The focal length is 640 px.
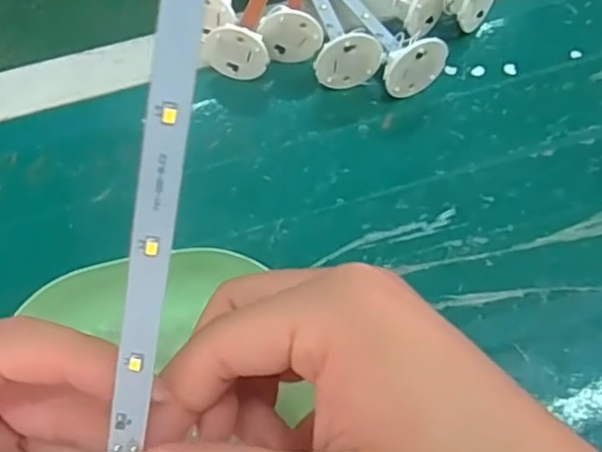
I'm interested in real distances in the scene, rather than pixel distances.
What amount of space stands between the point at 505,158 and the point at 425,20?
0.324 feet

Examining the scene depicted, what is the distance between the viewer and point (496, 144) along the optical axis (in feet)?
1.200

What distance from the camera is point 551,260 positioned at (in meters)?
0.338

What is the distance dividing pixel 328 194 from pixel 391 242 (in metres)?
0.042

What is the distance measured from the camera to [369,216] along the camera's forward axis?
0.343 metres

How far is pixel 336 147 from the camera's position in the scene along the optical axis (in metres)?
0.361

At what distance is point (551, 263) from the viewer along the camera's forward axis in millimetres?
337

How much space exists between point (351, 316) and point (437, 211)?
0.197m

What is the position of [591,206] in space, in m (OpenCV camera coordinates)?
(0.150, -0.012, 0.353)

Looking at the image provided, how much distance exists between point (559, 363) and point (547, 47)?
193mm

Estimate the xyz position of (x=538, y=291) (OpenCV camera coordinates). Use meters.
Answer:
(0.113, 0.030, 0.329)

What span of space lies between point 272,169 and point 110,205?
0.091m

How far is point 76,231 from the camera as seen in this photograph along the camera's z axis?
332 millimetres

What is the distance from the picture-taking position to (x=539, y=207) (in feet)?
1.153

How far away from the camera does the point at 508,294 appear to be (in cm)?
32.7

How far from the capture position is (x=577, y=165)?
36.4 cm

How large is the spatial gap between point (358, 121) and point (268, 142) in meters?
0.055

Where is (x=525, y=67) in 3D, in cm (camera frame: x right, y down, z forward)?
(13.2, -9.6, 39.1)
